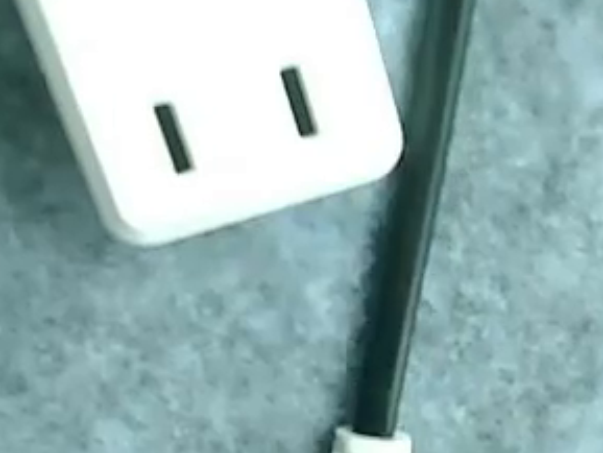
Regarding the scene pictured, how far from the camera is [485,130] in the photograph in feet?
0.359

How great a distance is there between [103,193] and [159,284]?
24mm

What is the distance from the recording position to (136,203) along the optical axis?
8.8cm

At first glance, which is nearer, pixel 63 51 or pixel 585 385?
pixel 63 51

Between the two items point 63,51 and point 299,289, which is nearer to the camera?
point 63,51

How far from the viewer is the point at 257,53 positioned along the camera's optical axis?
0.286 feet

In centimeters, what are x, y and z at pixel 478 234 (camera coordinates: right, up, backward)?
(2.1, -0.1, -11.3)

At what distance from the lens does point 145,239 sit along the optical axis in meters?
0.090

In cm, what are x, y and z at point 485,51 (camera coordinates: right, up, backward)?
(2.1, 2.0, -10.7)

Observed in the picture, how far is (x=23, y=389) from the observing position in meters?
0.114

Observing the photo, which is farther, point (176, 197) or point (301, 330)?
point (301, 330)

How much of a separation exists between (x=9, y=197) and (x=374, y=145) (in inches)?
1.69

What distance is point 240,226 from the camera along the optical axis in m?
0.111

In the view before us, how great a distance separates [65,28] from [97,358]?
0.042 m

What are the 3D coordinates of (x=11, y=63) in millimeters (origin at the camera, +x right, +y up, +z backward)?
(-30, 17, -106)

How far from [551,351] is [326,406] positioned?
1.16 inches

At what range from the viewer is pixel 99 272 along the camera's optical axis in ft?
0.364

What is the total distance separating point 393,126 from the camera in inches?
3.56

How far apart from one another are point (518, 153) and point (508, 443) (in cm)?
3.8

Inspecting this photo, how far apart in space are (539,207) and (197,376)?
0.151 feet

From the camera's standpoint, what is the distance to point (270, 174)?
0.089m
